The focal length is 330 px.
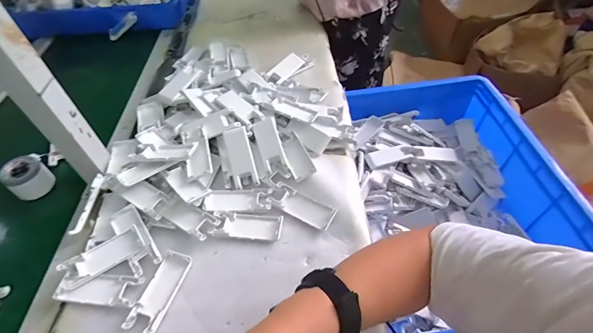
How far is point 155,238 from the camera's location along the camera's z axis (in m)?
0.478

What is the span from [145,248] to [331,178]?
0.959 ft

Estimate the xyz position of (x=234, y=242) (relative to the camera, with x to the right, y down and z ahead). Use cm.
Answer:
(-8.9, 11.0, 47.6)

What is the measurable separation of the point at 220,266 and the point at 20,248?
0.474 m

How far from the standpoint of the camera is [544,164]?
606 mm

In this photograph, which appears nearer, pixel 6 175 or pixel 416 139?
pixel 6 175

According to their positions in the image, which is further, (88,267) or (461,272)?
(88,267)

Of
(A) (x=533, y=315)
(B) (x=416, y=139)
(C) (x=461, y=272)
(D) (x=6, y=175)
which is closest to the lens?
(A) (x=533, y=315)

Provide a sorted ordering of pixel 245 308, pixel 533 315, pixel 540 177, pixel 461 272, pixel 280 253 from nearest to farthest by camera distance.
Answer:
pixel 533 315
pixel 461 272
pixel 245 308
pixel 280 253
pixel 540 177

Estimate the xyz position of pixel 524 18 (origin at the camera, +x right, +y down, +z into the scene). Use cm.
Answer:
(97.4, -63.2, 141.2)

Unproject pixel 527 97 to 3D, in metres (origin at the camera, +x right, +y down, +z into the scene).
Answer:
(0.929, -0.280, 1.332)

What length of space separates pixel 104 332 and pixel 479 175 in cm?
73.2

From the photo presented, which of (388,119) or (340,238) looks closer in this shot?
(340,238)

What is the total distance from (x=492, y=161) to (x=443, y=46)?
1.164 m

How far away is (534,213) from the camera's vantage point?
0.637 m

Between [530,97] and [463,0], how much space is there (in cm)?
72.3

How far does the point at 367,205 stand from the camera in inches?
26.40

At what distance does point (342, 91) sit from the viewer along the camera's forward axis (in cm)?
68.1

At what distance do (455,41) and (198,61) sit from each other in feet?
4.582

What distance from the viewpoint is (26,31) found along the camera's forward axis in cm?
88.3

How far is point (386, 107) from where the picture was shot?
0.783 m

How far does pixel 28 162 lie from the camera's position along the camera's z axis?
533mm

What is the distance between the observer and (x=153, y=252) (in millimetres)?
456
